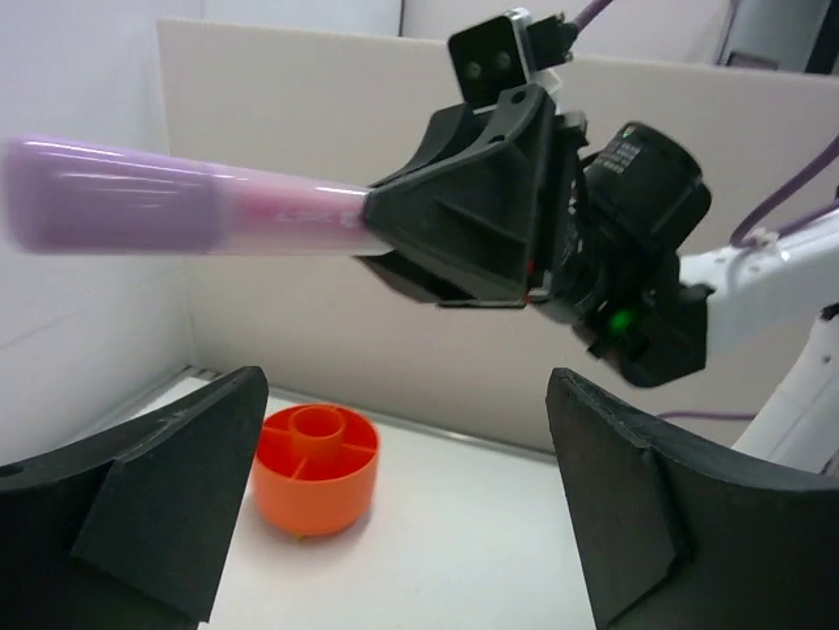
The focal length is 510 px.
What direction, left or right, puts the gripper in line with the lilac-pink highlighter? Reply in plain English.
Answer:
The lilac-pink highlighter? left.
